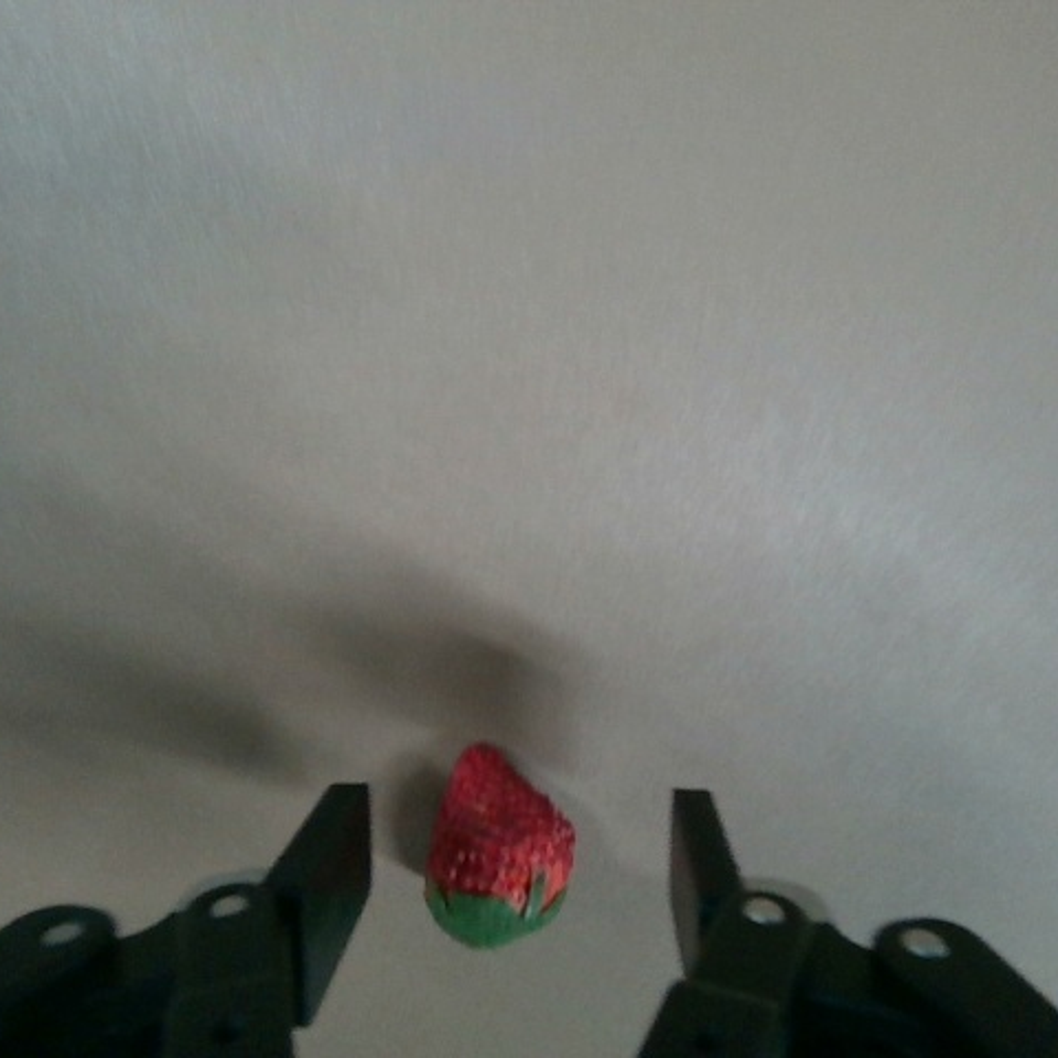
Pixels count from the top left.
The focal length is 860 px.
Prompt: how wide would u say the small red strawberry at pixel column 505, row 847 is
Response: ~2.8 centimetres

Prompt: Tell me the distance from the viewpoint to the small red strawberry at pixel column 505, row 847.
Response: ~16.5 centimetres

